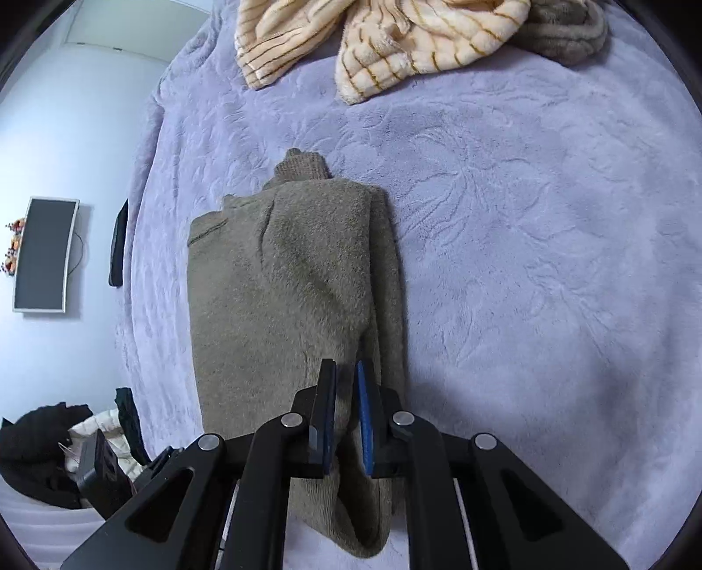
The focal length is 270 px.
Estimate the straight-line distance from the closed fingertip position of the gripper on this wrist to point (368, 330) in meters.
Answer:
0.02

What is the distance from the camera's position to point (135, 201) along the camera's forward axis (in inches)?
23.94

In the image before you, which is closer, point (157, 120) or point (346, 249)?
point (346, 249)

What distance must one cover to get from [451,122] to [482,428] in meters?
0.18

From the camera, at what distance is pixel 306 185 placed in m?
0.16

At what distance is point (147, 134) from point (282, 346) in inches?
41.21

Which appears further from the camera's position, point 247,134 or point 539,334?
point 247,134

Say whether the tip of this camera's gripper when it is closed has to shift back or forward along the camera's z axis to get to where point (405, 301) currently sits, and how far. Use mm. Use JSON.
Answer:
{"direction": "forward", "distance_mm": 22}

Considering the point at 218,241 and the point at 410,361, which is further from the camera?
the point at 218,241

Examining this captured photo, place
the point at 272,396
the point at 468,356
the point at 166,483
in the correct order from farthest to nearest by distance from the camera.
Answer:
1. the point at 272,396
2. the point at 468,356
3. the point at 166,483

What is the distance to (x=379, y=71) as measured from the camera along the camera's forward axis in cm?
15.1

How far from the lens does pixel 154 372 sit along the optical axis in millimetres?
440

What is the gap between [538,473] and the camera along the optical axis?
9.5cm

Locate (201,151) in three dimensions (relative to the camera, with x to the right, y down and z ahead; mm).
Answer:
(-234, -240, 350)

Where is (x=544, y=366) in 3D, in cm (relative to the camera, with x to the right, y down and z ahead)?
(9.9, 3.4, 10.3)

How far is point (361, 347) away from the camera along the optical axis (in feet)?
0.43

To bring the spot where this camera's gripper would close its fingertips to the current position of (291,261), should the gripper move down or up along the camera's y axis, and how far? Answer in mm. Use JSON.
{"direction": "up", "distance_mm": 56}

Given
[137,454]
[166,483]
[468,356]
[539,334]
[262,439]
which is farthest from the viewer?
[137,454]

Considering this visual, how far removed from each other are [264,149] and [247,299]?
0.17 m

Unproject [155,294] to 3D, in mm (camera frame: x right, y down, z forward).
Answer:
(-358, -6, 425)

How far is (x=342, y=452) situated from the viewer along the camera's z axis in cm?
12.1

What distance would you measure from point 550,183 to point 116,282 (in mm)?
1116

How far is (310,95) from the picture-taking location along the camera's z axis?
21.4 cm

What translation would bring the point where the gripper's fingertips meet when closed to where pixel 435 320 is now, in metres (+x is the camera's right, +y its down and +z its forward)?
(0.048, -0.024, 0.010)

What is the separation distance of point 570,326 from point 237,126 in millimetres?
402

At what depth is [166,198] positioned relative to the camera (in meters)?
0.44

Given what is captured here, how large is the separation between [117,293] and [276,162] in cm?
93.9
